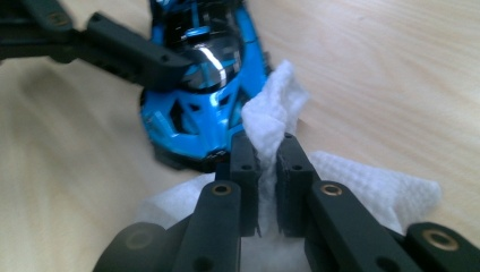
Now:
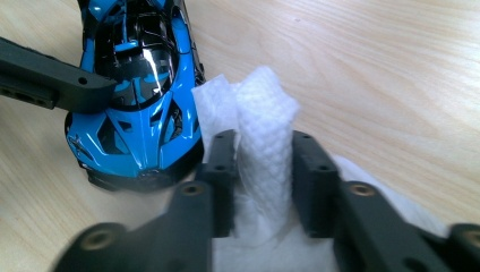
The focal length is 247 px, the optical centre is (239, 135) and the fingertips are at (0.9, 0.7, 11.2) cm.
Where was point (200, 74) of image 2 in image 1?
[268, 62]
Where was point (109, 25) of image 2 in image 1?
[178, 12]
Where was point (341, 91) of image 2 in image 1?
[413, 93]
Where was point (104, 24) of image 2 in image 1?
[173, 12]
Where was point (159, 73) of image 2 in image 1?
[225, 59]
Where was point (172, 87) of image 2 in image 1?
[240, 74]
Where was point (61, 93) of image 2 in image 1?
[144, 69]
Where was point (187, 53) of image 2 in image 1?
[252, 42]
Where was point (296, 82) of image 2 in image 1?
[362, 82]
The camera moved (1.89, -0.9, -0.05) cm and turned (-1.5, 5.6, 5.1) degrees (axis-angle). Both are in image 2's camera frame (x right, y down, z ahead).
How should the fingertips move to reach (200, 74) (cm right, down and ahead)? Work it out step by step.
In image 1: (268, 62)
Lens distortion: small
Corrected for the turn = (268, 62) rotated by (1.5, -5.6, -5.1) degrees = (237, 54)
Shift in x = 237 - 200 = 37 px
Pixels from centre = 237 - 239 = -2 px
Depth = (focal length * move right - pixels from centre * move ahead) / shift = (247 * 1.89 - (-2) * (-0.05)) / 37 = (466.83 - 0.1) / 37 = 466.73 / 37 = 12.6 cm
Right of the camera = (x - centre x) * depth / focal length = (200 - 239) * 12.6 / 247 = -2.0 cm
Down from the camera = (y - centre y) * depth / focal length = (74 - 135) * 12.6 / 247 = -3.1 cm
From the fingertips = (right, down, depth) - fingertips = (-2.0, -3.1, 12.6) - (0.9, 0.7, 11.2) = (-2.9, -3.8, 1.4) cm
If I closed now, would that point be between the fingertips? no
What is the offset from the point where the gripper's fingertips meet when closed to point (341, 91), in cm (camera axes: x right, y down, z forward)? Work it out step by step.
In image 1: (413, 93)
Lens distortion: small
Corrected for the turn = (413, 93) rotated by (1.5, -5.6, -5.1) degrees = (376, 76)
Shift in x = 376 - 341 = 35 px
Pixels from centre = 376 - 239 = 137 px
Depth = (focal length * move right - pixels from centre * move ahead) / shift = (247 * 1.89 - 137 * (-0.05)) / 35 = (466.83 - (-6.85)) / 35 = 473.68 / 35 = 13.5 cm
Right of the camera = (x - centre x) * depth / focal length = (341 - 239) * 13.5 / 247 = 5.6 cm
Down from the camera = (y - centre y) * depth / focal length = (91 - 135) * 13.5 / 247 = -2.4 cm
From the fingertips = (right, down, depth) - fingertips = (5.6, -2.4, 13.5) - (0.9, 0.7, 11.2) = (4.7, -3.1, 2.3) cm
If I closed now, would that point be between the fingertips? no
